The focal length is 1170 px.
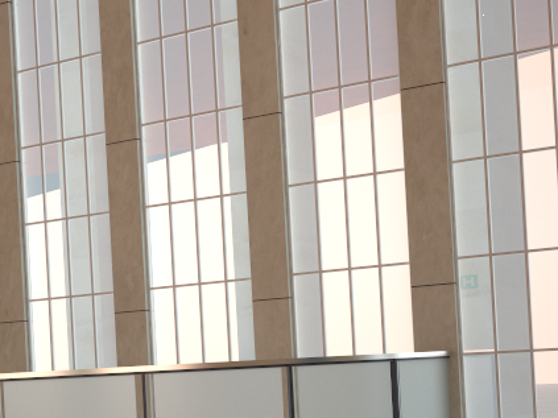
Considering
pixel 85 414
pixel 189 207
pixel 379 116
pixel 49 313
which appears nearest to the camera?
pixel 85 414

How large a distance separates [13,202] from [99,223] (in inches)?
91.8

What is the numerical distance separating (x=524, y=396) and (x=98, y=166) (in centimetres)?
1017

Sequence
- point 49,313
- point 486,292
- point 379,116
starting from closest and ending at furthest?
point 486,292
point 379,116
point 49,313

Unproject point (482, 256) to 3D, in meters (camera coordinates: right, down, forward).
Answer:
(3.49, 0.83, 20.36)

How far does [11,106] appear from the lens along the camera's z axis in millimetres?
25776

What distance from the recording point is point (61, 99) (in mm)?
25249

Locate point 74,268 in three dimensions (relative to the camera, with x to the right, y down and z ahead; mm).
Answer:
(-4358, 1255, 24744)

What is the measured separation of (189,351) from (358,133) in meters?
5.46

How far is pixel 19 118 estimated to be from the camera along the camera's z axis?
1016 inches

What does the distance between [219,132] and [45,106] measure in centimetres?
455

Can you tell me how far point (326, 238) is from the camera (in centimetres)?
2188

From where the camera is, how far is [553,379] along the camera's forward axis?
19582 millimetres

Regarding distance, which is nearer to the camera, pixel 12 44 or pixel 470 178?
pixel 470 178

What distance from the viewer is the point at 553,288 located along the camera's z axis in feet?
64.8

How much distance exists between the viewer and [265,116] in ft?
74.1

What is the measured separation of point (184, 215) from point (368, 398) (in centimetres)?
703

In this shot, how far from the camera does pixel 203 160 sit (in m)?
23.4

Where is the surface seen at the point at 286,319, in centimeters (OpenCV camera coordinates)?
(15, 208, 2196)

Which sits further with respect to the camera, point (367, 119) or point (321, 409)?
point (367, 119)

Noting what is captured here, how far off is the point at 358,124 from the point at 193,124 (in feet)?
11.9

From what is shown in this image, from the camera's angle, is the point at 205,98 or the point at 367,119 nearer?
the point at 367,119

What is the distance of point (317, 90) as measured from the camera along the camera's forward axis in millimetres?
22227
